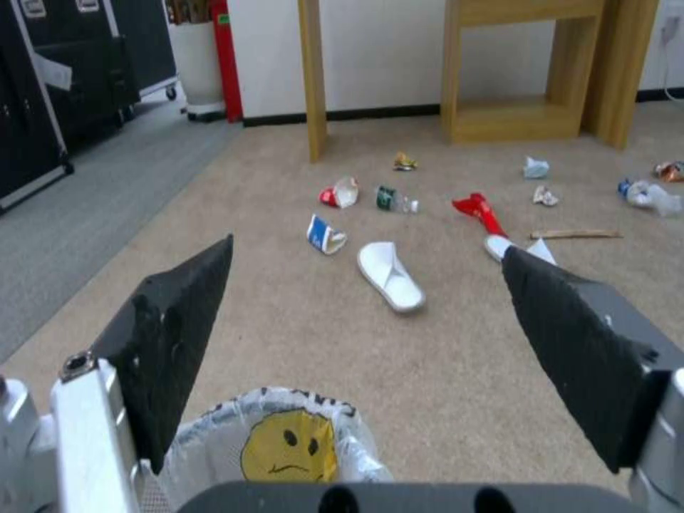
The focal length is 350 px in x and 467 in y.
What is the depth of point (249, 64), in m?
2.086
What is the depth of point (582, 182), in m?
1.229
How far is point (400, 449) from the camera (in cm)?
56.9
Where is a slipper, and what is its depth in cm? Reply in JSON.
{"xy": [381, 266], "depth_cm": 90.4}
